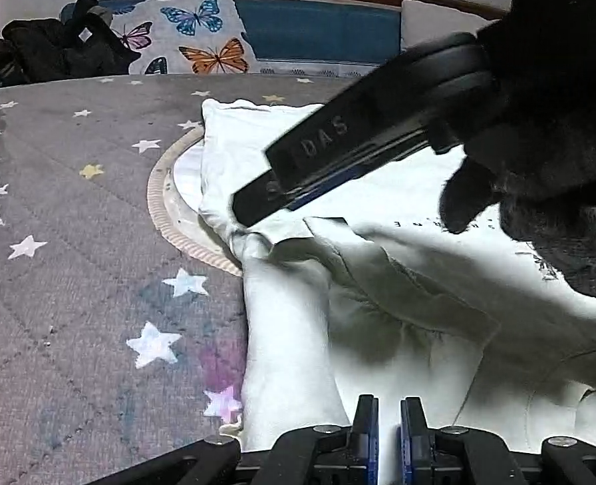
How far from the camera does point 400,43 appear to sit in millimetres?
1886

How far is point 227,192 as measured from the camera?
0.325 metres

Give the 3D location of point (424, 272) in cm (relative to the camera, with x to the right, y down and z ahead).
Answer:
(6.5, 1.5, 24.9)

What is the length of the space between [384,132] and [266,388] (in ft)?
0.305

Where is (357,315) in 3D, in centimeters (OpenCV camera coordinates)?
(2.5, 3.1, 20.9)

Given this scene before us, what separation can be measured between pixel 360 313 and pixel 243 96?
0.384 meters

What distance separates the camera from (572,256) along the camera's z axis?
0.147 metres

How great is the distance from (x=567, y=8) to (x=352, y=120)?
72mm

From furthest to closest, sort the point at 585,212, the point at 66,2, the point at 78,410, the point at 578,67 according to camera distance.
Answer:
the point at 66,2
the point at 78,410
the point at 585,212
the point at 578,67

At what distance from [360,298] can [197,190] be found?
160mm

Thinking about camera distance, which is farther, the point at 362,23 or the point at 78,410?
the point at 362,23

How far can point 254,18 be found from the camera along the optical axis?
1775 mm

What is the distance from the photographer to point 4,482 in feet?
0.440

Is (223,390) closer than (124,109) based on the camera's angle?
Yes

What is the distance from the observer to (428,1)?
2307 millimetres

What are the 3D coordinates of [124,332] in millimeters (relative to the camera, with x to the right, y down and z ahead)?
(-76, 37, 203)

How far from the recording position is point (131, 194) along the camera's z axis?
1.038 ft

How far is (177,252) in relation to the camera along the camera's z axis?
259mm

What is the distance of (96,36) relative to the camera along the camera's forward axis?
146.0 cm

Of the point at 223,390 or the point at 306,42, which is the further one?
the point at 306,42

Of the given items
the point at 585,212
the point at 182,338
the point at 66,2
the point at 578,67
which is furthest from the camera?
the point at 66,2

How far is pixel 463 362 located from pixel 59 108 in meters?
0.495

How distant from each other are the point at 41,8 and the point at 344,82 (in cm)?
179.0
